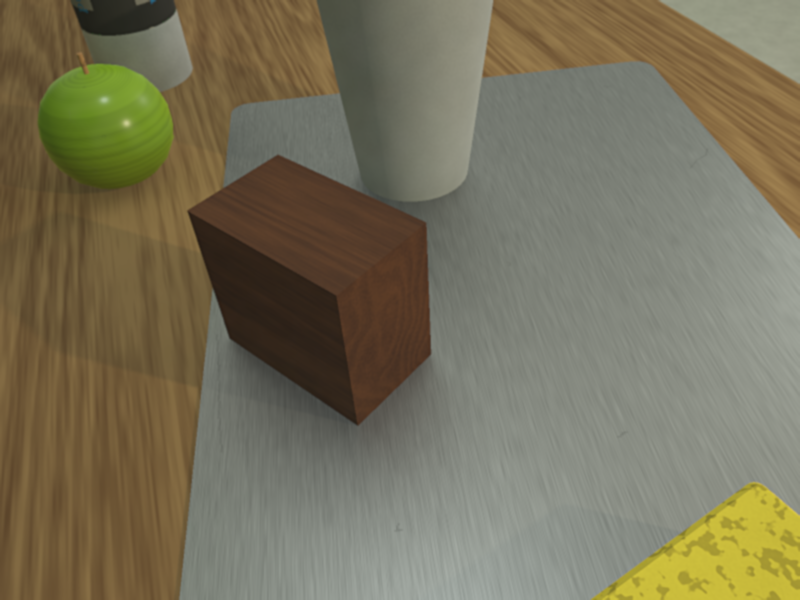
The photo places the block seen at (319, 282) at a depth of 0.215m.
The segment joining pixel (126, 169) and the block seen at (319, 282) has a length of 0.187m.
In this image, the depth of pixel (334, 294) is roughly 0.210m.
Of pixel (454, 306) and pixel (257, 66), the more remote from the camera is pixel (257, 66).
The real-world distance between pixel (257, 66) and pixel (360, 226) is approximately 0.288m.
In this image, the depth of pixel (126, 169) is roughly 0.351m.
